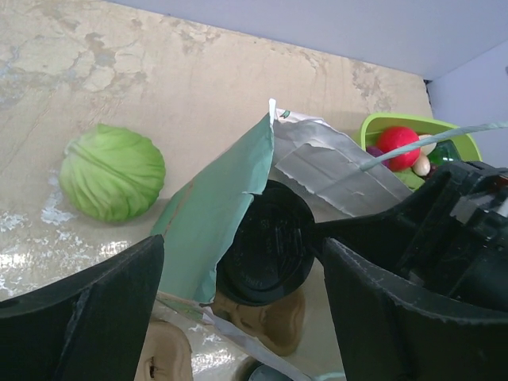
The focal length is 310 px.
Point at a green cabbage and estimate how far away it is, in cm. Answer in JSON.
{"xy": [113, 168], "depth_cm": 28.7}
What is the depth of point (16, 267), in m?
0.303
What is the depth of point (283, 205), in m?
0.214
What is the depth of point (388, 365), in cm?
7.6
